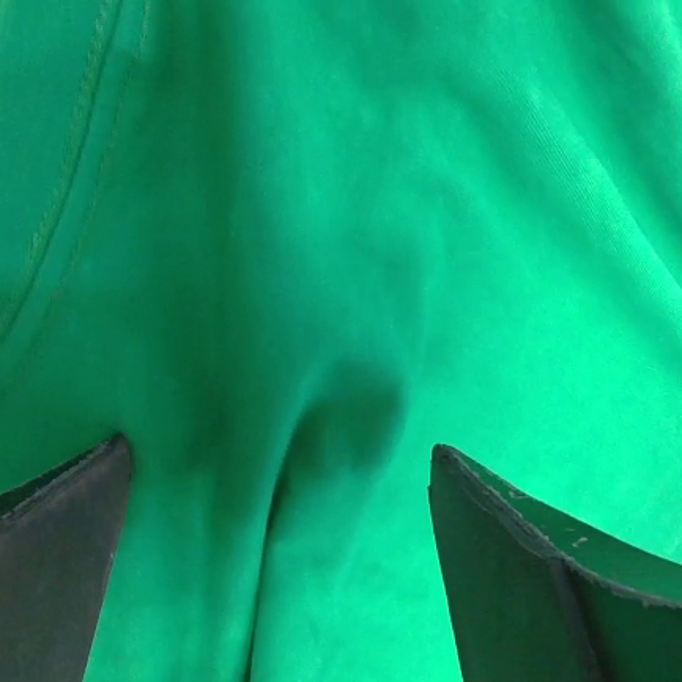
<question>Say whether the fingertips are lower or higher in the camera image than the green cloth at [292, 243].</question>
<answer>lower</answer>
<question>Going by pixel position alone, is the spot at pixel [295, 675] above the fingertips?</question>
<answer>no</answer>
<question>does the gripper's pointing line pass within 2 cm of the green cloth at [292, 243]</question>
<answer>no</answer>
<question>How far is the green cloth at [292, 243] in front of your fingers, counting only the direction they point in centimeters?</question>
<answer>about 3.5 cm</answer>
